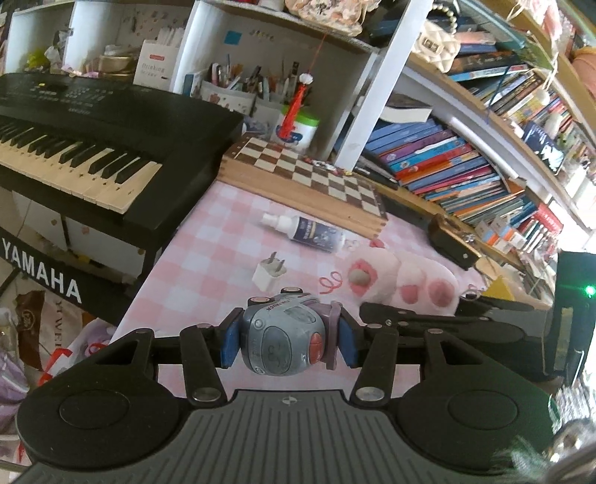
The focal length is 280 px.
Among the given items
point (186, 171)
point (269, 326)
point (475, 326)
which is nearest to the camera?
point (269, 326)

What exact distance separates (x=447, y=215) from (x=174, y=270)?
0.675 metres

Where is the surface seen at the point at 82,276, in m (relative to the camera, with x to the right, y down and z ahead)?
(-0.533, 0.075, 0.580)

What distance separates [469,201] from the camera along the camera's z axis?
0.634 metres

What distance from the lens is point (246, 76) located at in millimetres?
644

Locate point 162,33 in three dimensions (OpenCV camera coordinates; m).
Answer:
(-0.323, -0.556, 0.508)

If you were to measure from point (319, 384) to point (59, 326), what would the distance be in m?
0.870

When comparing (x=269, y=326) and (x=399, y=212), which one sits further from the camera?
(x=399, y=212)

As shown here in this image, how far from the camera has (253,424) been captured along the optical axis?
0.166 ft

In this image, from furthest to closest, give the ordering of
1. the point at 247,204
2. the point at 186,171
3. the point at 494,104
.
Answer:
the point at 494,104, the point at 247,204, the point at 186,171

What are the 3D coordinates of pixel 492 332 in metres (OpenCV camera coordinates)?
(0.134, 0.055, 0.140)

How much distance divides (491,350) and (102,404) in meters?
0.186

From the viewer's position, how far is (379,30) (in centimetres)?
40.8

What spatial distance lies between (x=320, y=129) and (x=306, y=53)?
237mm

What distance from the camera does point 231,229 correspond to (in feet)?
1.159

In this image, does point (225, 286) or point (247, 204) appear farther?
point (247, 204)

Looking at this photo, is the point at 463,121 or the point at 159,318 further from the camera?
the point at 463,121

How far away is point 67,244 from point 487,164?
1.430 metres

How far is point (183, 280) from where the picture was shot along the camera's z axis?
0.878 ft

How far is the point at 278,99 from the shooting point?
0.633m

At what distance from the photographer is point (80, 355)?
0.566 metres

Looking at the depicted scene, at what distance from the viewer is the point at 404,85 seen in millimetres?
619

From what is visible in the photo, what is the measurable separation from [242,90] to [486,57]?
1.957ft
